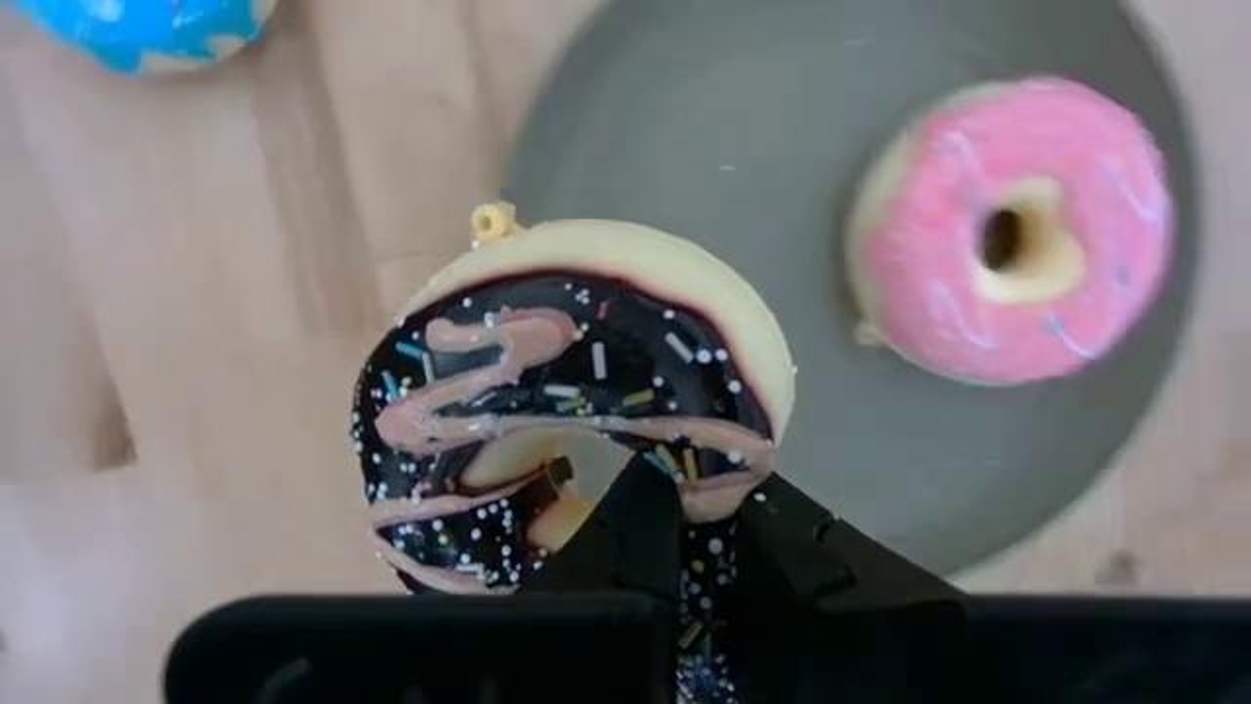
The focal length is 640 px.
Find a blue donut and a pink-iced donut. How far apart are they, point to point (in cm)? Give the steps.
Blue donut: pixel (184, 32), depth ≈ 16.4 cm
Pink-iced donut: pixel (1009, 233), depth ≈ 17.5 cm
Offset in the image plane ≈ 22.8 cm
Depth offset = 17.5 - 16.4 = 1.1 cm
Straight-line distance = √(offset in the image plane² + depth offset²) = √(22.8² + 1.1²) = 22.8 cm
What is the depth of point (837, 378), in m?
0.198
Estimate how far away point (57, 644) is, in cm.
22.9
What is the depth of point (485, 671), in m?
0.034
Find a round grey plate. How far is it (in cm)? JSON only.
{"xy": [724, 104], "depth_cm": 18.4}
